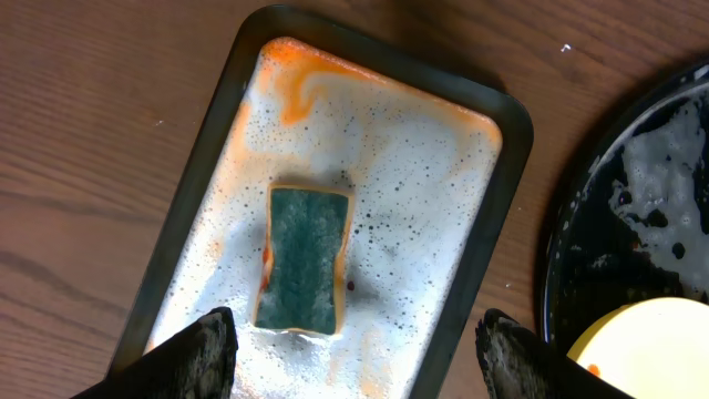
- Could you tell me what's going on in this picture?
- A sponge lies in a stained, dark-rimmed tray on a wooden surface, with two black gripper fingers at the bottom edge and a dark, sudsy vessel holding a pale rounded object on the right.
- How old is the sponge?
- I can't tell the sponge's age from a photo.
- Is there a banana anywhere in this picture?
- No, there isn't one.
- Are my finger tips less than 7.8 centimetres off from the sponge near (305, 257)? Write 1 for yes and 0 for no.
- 0
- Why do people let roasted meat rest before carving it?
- Resting helps the meat hold on to more of its juices when it's cut.
